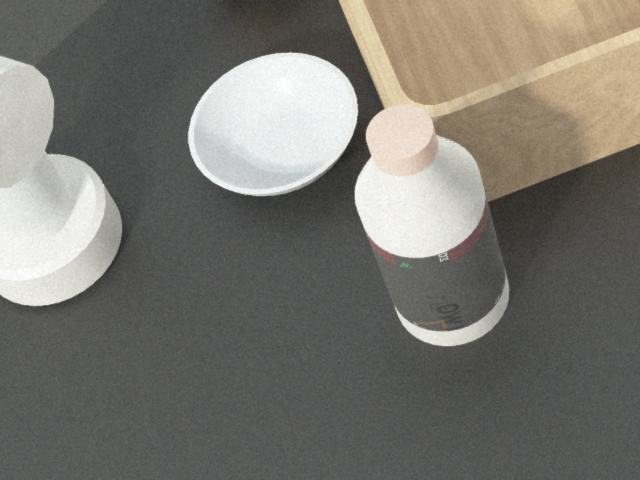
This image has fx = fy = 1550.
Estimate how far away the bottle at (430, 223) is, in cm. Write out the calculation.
True size ≈ 5.7 cm
Edges: (369, 241), (488, 207)
Size in pixels = √((488 − 369)² + (241 − 207)²) = 124 px
Distance = focal length × true size / size in pixels = 1550 × 5.7 / 124 = 71.2 cm
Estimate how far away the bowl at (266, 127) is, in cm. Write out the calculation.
True size ≈ 9.5 cm
Edges: (196, 163), (351, 85)
Size in pixels = √((351 − 196)² + (163 − 85)²) = 174 px
Distance = focal length × true size / size in pixels = 1550 × 9.5 / 174 = 84.6 cm
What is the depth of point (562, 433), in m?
0.74
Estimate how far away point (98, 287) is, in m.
0.85
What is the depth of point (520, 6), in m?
0.88
